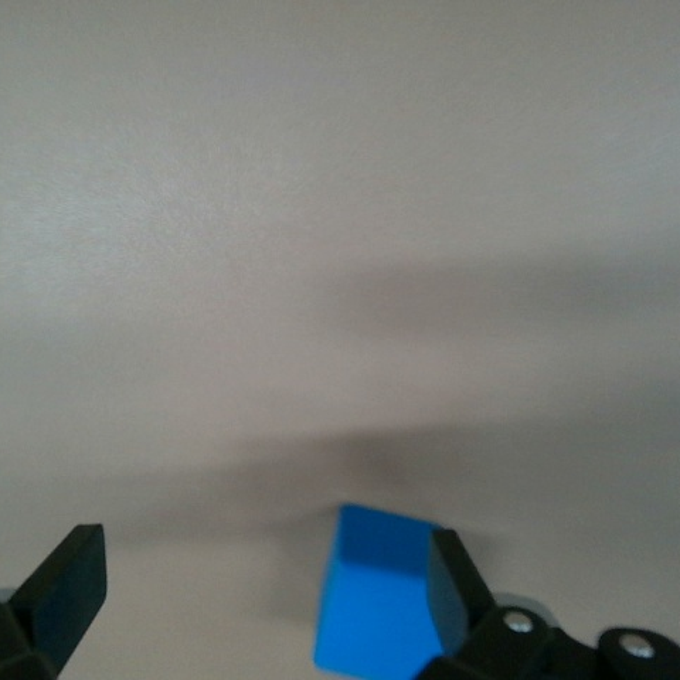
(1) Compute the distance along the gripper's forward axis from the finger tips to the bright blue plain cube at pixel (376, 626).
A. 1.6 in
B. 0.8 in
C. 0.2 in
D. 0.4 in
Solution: A.
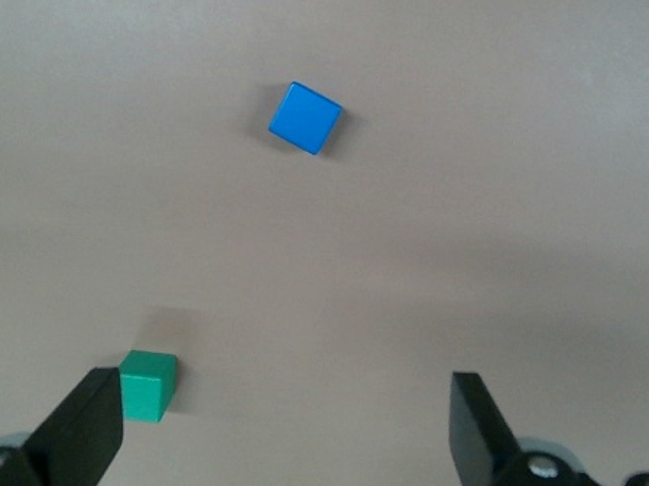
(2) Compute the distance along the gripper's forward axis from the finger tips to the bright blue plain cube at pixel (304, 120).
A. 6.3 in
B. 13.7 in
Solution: B.
